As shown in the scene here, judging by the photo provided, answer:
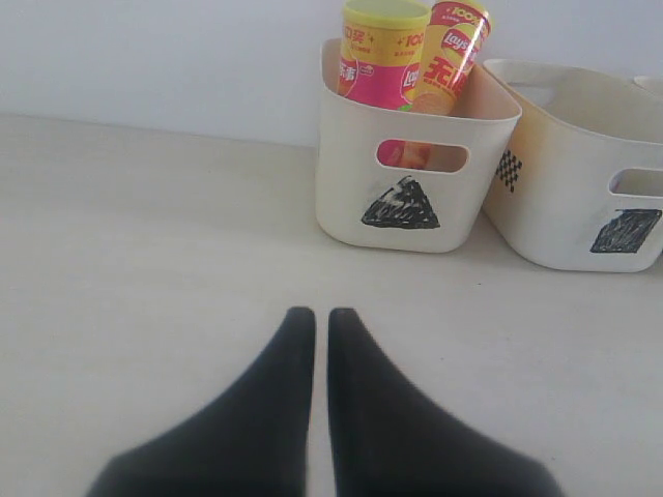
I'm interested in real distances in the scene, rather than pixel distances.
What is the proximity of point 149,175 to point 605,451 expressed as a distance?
0.493 meters

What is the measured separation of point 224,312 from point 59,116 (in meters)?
0.430

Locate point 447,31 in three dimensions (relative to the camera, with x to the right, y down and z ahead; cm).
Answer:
(12.5, -20.7, 54.7)

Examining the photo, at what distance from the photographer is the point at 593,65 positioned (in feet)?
2.140

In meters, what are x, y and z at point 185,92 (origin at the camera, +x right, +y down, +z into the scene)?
(-0.182, -0.169, 0.650)

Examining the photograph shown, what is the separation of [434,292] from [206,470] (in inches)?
16.33

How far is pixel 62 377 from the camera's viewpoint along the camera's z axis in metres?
0.332

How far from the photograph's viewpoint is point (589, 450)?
1.086 ft

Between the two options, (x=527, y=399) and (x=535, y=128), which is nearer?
(x=527, y=399)

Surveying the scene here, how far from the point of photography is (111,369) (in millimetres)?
341

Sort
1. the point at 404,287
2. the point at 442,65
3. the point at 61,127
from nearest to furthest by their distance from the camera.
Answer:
the point at 404,287, the point at 442,65, the point at 61,127

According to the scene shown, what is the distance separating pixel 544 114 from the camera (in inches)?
18.16

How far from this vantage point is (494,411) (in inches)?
13.73

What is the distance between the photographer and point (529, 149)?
0.484 meters

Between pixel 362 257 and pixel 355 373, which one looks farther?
pixel 362 257

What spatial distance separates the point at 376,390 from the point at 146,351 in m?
0.318

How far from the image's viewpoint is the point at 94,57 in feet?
2.046

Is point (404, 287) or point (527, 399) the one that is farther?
point (404, 287)

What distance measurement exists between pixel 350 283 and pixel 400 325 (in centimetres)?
6.2

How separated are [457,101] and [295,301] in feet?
1.040

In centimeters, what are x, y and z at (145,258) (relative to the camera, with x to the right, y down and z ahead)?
(-16.0, 2.9, 44.6)

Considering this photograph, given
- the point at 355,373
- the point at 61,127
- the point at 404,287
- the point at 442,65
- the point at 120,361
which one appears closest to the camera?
the point at 355,373

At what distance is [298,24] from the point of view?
0.607 metres
